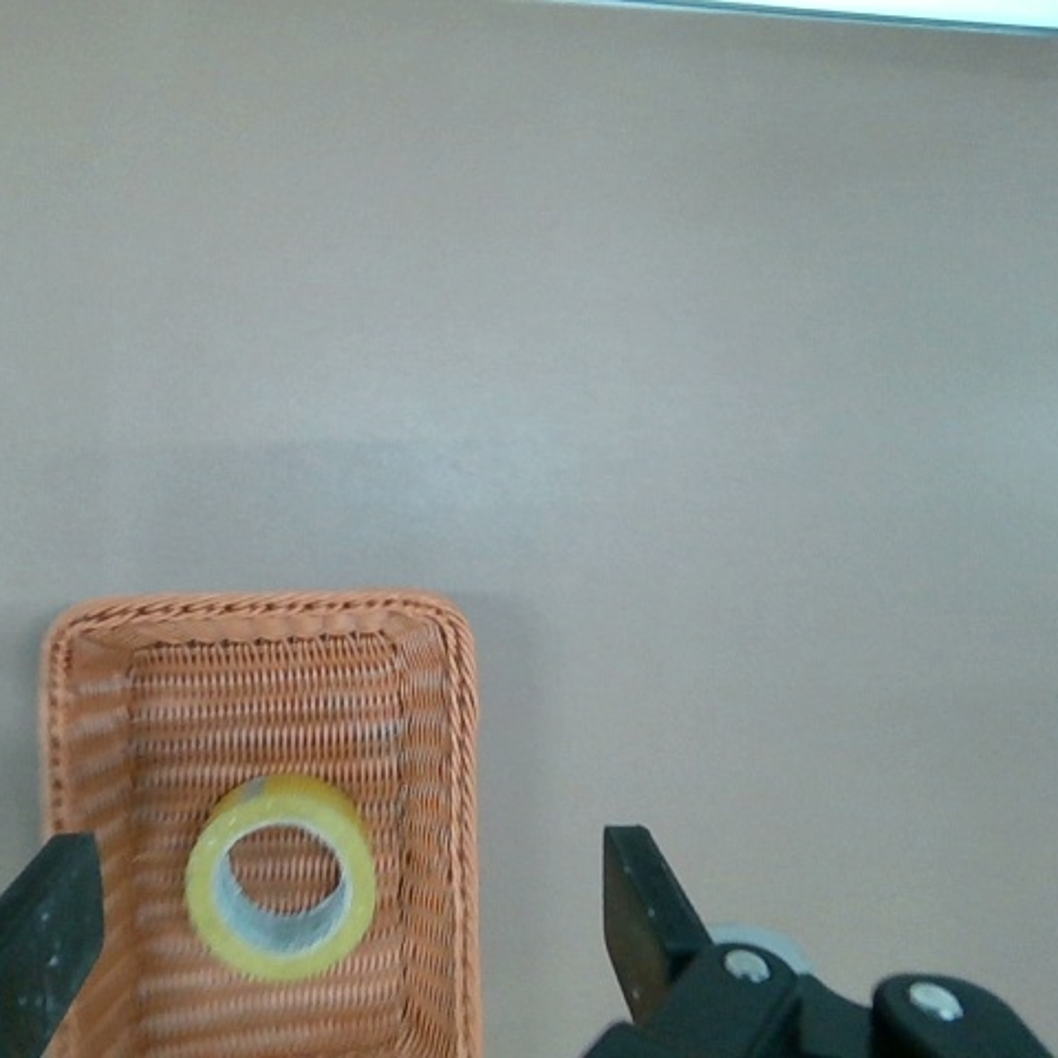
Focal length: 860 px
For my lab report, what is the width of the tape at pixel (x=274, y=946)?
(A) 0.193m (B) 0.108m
(B) 0.108m
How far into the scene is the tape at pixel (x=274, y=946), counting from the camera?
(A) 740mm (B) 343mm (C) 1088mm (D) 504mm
(D) 504mm
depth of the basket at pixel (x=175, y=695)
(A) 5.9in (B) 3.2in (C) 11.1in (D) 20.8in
(D) 20.8in
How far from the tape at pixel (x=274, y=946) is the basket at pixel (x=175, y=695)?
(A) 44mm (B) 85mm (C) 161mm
(C) 161mm
